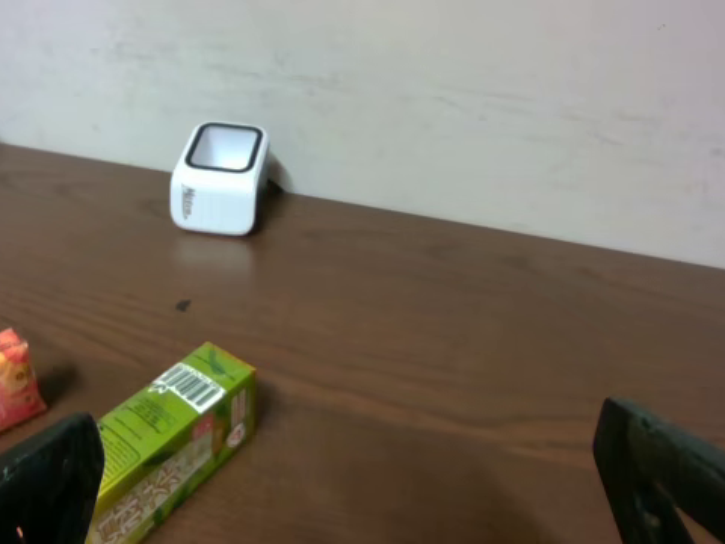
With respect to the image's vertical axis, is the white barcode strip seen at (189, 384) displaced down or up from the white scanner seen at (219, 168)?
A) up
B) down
B
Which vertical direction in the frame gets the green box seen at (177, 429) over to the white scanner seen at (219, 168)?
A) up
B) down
A
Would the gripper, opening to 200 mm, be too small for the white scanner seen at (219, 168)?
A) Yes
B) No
B
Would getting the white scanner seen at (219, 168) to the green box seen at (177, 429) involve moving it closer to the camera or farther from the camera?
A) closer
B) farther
A
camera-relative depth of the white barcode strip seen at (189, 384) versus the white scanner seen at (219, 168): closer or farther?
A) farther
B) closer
B
